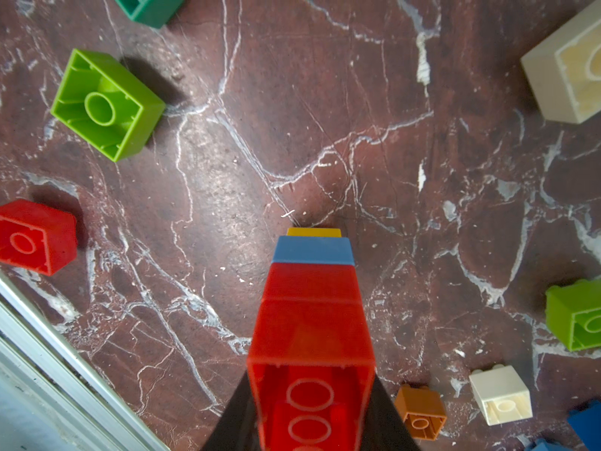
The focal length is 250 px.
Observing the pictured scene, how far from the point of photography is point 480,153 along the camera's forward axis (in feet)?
0.438

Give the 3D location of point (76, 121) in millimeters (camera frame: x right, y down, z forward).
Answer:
(-104, -45, 120)

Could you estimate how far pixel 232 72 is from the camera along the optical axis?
126 millimetres

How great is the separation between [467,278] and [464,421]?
0.515 feet

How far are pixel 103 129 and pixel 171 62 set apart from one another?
45 mm

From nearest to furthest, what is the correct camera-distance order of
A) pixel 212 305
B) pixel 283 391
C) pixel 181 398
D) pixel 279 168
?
pixel 283 391
pixel 279 168
pixel 212 305
pixel 181 398

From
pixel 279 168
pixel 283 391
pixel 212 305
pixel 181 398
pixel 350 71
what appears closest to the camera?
pixel 283 391

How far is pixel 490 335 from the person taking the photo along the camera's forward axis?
18.7 cm

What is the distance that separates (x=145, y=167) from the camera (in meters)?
0.150

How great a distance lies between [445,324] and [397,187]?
0.110 m

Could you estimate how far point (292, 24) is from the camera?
116 mm

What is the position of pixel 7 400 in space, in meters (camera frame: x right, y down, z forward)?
(-0.279, 0.156, 0.253)

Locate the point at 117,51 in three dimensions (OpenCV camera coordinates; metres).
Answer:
(-0.090, -0.080, 0.126)

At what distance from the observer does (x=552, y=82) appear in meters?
0.102

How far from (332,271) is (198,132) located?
10.3 centimetres

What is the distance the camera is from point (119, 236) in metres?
0.171

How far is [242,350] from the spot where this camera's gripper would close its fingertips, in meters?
0.134

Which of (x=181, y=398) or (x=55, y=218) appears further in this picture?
(x=181, y=398)

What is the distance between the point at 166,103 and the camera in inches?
5.29

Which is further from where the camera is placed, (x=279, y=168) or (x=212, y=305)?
(x=212, y=305)

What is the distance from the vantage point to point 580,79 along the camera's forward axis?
9.8 centimetres

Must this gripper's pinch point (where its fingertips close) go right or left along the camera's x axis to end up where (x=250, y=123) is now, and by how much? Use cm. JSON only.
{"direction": "left", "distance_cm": 3.0}

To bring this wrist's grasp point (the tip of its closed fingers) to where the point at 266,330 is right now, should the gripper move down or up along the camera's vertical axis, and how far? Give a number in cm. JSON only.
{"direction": "up", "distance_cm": 2.2}

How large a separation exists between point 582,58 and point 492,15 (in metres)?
0.039

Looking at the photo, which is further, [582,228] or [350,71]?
[582,228]

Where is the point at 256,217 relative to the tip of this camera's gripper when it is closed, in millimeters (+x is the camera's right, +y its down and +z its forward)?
(-31, -54, 63)

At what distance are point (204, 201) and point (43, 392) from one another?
26.1 cm
